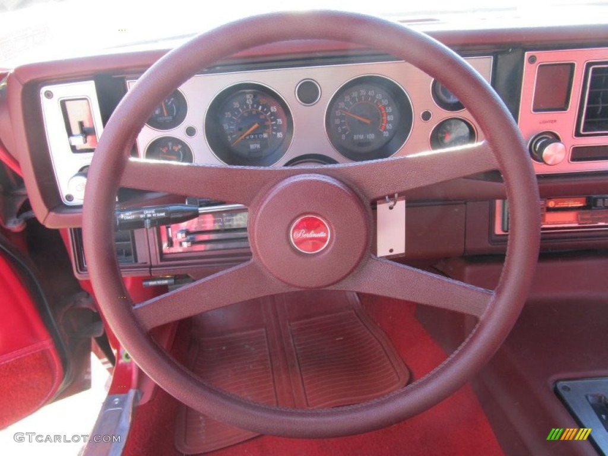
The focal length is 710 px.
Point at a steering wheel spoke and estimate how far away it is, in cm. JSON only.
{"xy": [417, 170], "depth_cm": 60.2}
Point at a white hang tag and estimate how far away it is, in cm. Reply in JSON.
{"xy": [390, 228], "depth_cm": 71.1}
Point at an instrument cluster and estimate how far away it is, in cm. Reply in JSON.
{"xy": [309, 114], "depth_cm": 74.5}
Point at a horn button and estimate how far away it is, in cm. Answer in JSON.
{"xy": [310, 230], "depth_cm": 61.1}
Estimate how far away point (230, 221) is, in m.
0.79
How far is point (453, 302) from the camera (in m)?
0.62
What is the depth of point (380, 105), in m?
0.75
